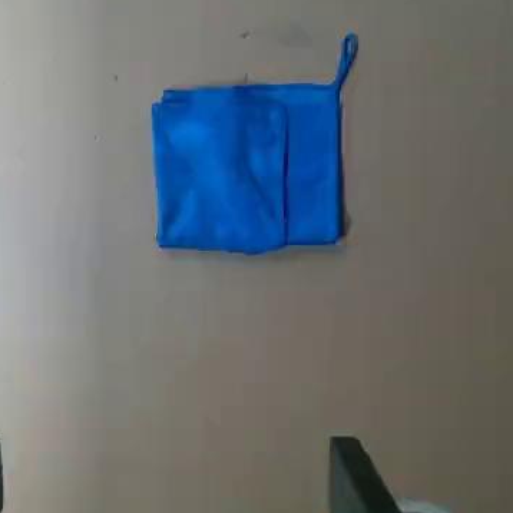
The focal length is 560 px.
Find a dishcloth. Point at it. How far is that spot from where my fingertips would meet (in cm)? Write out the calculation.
Where the fingertips would meet: at (169, 441), depth ≈ 15.6 cm
Dishcloth: at (251, 168), depth ≈ 50.5 cm
Forward = object depth - fingertip depth = 50.5 - 15.6 = 34.9 cm
Right of the fingertips ≈ 5.6 cm
Down from the fingertips ≈ -12.7 cm
Total distance = √(forward² + right² + down²) = √(34.9² + 5.6² + (-12.7)²) = 37.6 cm
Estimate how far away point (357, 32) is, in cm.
48.7
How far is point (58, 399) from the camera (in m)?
0.57
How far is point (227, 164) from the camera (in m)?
0.50
